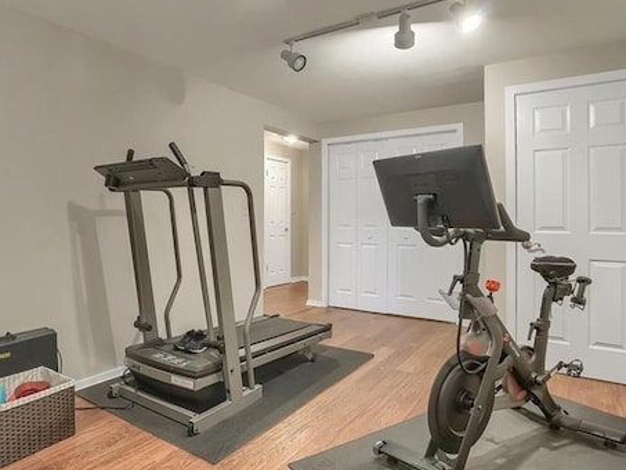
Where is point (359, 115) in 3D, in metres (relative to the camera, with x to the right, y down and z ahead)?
(0.55, -1.46, 5.13)

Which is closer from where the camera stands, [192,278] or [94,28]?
[94,28]

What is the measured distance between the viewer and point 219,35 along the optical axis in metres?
2.73

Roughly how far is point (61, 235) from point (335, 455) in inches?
81.5

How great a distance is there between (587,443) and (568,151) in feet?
6.45

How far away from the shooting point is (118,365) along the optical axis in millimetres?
2984

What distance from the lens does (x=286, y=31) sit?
2713 millimetres

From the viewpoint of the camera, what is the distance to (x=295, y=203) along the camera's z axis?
7.89 m

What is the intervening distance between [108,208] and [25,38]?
3.83 feet

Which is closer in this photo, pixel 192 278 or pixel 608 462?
pixel 608 462

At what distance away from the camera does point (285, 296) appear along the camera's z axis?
20.6 feet

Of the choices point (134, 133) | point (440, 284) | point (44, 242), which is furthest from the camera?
point (440, 284)

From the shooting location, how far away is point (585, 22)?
280cm

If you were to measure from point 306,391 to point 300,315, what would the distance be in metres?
2.16

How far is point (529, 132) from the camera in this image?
3387 mm

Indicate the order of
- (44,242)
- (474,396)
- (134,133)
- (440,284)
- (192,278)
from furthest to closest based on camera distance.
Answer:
(440,284) → (192,278) → (134,133) → (44,242) → (474,396)

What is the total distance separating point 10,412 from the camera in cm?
187

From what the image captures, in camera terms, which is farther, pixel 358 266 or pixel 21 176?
pixel 358 266

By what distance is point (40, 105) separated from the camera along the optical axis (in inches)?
95.0

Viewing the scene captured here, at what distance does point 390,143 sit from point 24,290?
4046 millimetres

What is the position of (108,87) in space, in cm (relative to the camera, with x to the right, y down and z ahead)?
(-146, -105, 281)

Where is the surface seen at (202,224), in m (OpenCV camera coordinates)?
(-1.01, -0.10, 3.70)

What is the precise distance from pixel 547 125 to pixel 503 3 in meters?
1.18
